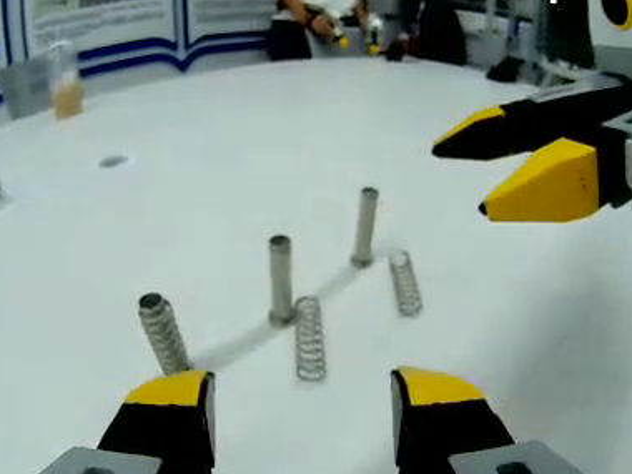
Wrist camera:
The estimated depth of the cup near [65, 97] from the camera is 57.8 centimetres.
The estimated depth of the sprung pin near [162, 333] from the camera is 14.4 centimetres.
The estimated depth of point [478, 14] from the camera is 280.8 centimetres.
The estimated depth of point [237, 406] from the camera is 15.9 centimetres.
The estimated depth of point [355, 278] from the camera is 24.3 centimetres.
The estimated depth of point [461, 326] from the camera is 20.7 centimetres.
